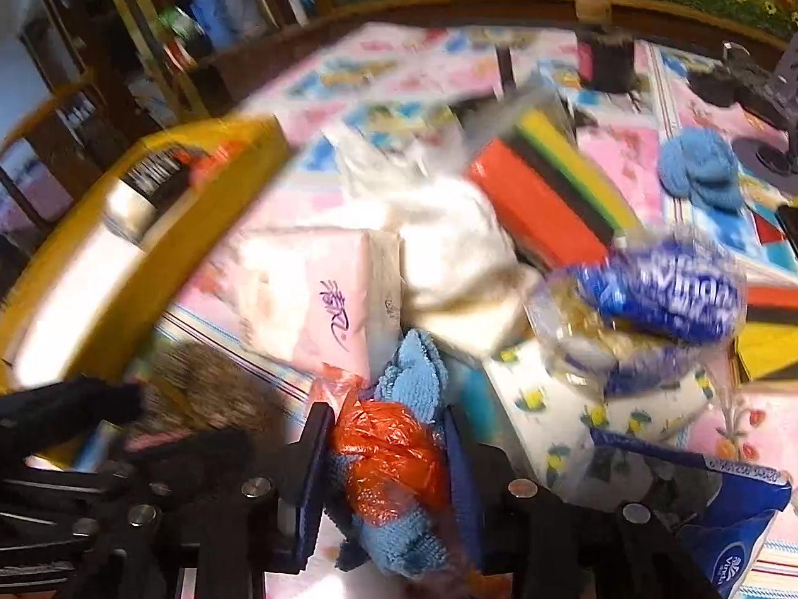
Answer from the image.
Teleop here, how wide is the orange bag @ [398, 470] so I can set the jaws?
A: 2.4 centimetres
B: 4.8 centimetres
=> A
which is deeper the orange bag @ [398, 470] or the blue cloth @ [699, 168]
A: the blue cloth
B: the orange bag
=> A
